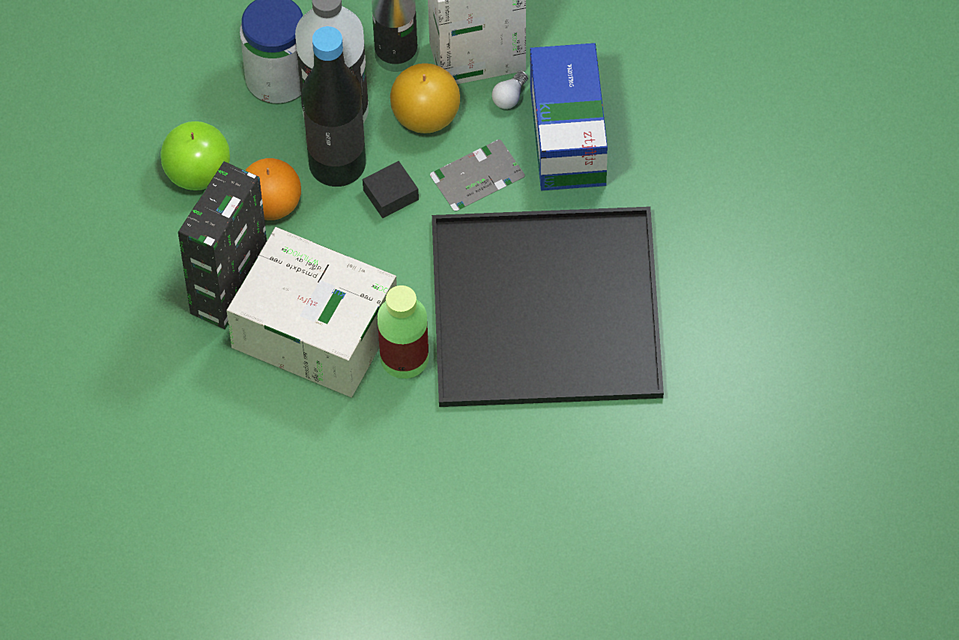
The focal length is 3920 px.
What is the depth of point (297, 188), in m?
4.041
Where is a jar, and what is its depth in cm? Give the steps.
Pixel: (271, 49)
Opposite edges: (242, 50), (296, 51)
Span in pixels = sqrt((296 - 242)^2 + (51 - 50)^2) = 54 px
Physical span ≈ 5.7 cm
Depth = focal length * physical span / span in pixels = 3920 * 5.7 / 54 = 413.8 cm
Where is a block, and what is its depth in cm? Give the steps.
Pixel: (390, 189)
Opposite edges: (370, 200), (410, 179)
Span in pixels = sqrt((410 - 370)^2 + (200 - 179)^2) = 45 px
Physical span ≈ 4.8 cm
Depth = focal length * physical span / span in pixels = 3920 * 4.8 / 45 = 418.1 cm
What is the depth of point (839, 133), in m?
4.115
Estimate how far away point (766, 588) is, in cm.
385.1
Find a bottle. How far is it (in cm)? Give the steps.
Pixel: (403, 333)
Opposite edges: (378, 333), (427, 330)
Span in pixels = sqrt((427 - 378)^2 + (333 - 330)^2) = 49 px
Physical span ≈ 4.9 cm
Depth = focal length * physical span / span in pixels = 3920 * 4.9 / 49 = 392.0 cm
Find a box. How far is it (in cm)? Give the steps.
Pixel: (568, 117)
Opposite edges: (561, 46), (576, 187)
Span in pixels = sqrt((576 - 561)^2 + (187 - 46)^2) = 142 px
Physical span ≈ 14.8 cm
Depth = focal length * physical span / span in pixels = 3920 * 14.8 / 142 = 408.6 cm
